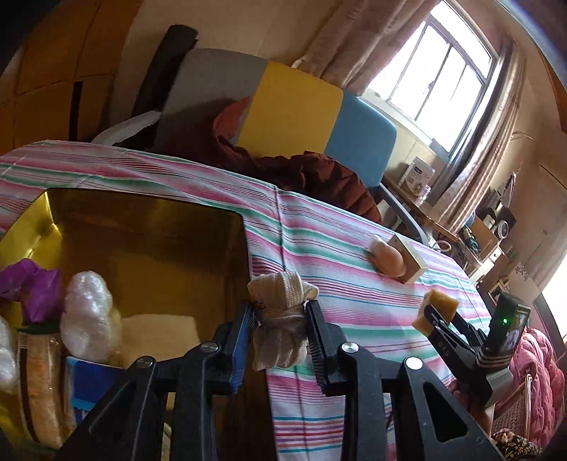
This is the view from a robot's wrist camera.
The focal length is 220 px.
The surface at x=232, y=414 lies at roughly 127 mm from the camera.
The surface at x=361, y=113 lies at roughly 847 mm from the camera.
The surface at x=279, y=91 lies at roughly 752 mm from the camera.
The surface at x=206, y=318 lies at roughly 186 mm from the camera.
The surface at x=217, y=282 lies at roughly 221 mm from the camera.
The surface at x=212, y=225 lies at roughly 237 mm from the camera.
